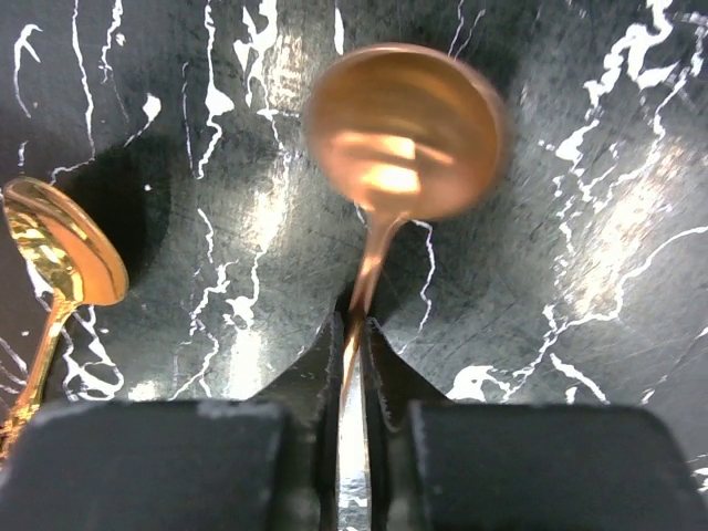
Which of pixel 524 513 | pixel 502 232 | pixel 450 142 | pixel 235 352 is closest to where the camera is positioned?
pixel 524 513

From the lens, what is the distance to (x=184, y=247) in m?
0.148

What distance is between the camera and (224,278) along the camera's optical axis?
0.152 meters

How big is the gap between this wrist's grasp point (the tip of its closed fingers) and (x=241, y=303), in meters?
0.041

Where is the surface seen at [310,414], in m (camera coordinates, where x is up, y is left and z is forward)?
(-0.024, 0.008, 0.072)

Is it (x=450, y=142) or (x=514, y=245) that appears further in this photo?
(x=514, y=245)

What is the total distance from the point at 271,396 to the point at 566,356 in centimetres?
10.8

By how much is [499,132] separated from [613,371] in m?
0.093

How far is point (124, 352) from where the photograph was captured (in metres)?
0.178

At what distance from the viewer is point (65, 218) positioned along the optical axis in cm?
11.5

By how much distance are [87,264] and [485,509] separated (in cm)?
13.4

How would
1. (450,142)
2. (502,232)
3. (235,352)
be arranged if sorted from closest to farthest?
(450,142) → (502,232) → (235,352)

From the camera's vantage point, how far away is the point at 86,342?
17.9 cm

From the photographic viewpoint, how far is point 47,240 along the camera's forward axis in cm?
12.2

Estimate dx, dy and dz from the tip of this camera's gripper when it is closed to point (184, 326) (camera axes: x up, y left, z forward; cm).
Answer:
(-0.2, 6.5, 1.7)

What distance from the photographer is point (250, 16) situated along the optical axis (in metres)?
0.111

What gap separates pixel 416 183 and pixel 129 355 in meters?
0.141

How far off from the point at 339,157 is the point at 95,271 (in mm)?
83

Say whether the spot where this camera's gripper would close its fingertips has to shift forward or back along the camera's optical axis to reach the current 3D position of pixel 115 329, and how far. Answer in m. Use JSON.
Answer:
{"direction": "forward", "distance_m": 0.023}

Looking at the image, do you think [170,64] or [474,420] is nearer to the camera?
[474,420]

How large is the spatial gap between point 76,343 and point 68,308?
0.072 feet

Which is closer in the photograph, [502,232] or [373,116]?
[373,116]

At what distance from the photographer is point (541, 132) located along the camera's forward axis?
4.45 inches

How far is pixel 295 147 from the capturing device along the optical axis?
0.412ft

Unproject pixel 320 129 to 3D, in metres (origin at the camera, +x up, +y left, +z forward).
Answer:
(0.037, 0.010, 0.115)

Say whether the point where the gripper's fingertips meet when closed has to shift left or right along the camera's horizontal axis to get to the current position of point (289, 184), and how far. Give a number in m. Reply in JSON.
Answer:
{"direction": "left", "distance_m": 0.019}

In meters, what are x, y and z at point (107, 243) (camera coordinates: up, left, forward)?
(0.008, 0.072, 0.124)
